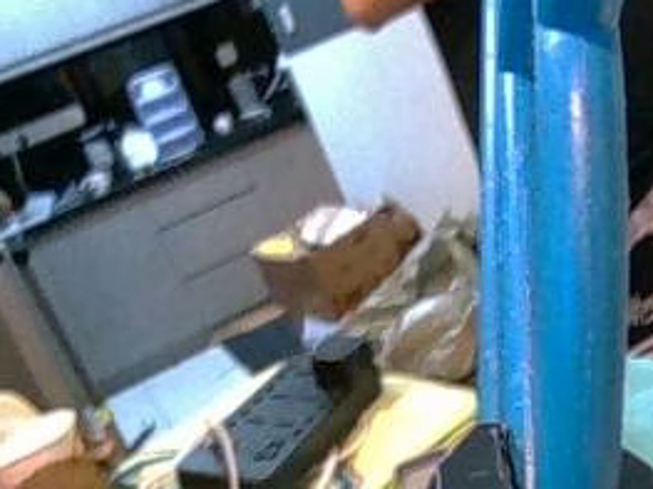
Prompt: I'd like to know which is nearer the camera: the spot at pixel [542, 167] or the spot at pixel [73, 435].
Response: the spot at pixel [542, 167]

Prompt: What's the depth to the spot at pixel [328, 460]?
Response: 0.947m

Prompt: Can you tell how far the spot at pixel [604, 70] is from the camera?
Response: 0.079m

